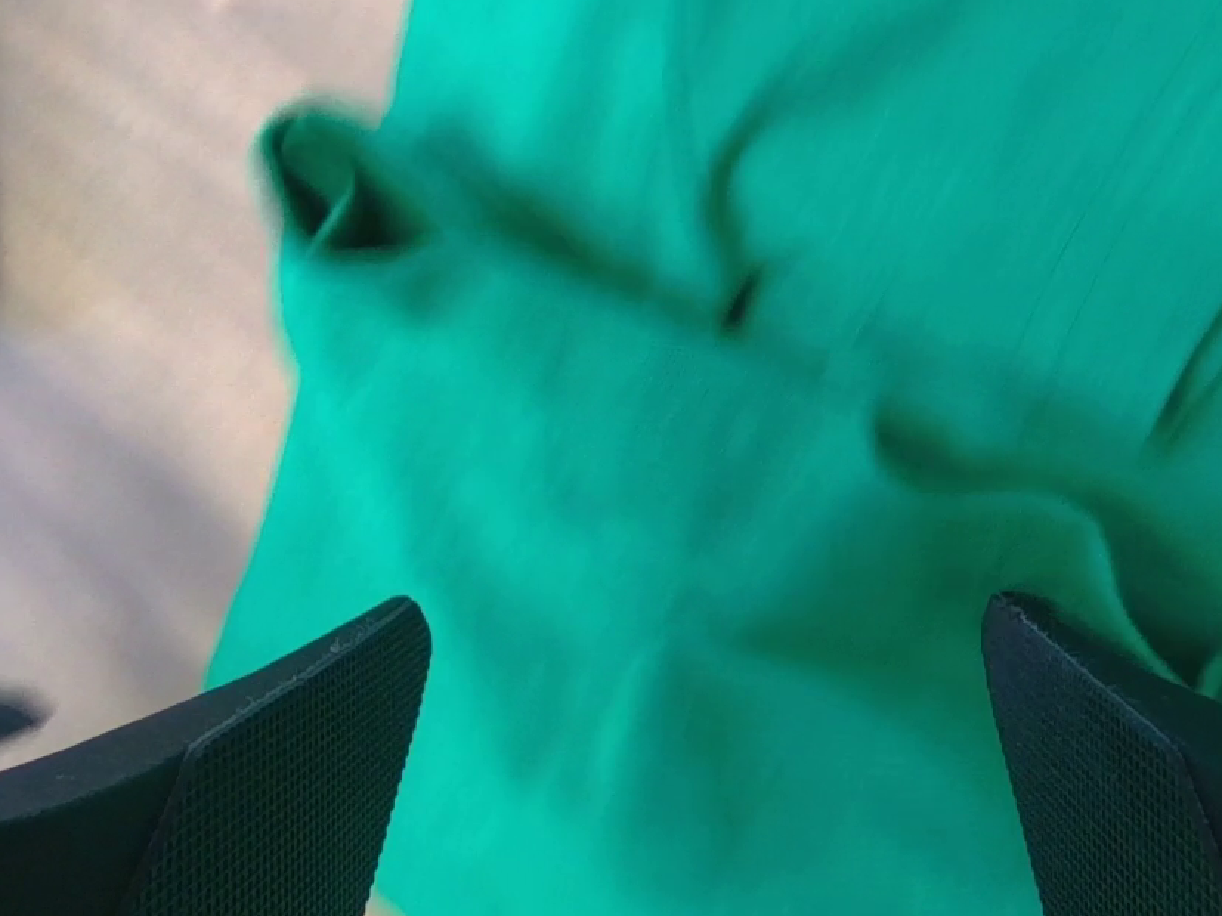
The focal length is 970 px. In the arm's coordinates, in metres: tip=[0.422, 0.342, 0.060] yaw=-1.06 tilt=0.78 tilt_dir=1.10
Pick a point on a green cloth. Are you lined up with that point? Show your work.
Green cloth: pixel (874, 288)
Spot straight below the gripper: (759, 583)
Gap right in the picture ≈ 0.016 m
Gap up in the picture ≈ 0.049 m
Picture right, in the arm's axes = (cos(yaw), sin(yaw)) = (cos(-1.06), sin(-1.06)) = (0.489, -0.872)
Picture up, in the arm's axes = (-sin(yaw), cos(yaw)) = (0.872, 0.489)
Move = gap right × picture right + gap up × picture up = 0.016 × (0.489, -0.872) + 0.049 × (0.872, 0.489) = (0.051, 0.010) m
New position = tip + move = (0.422, 0.342) + (0.051, 0.010) = (0.473, 0.352) m
Distance to move = √(0.051² + 0.010²) = 0.052 m
Lined up (within 0.02 m)? 0.052 ≥ 0.02, so no
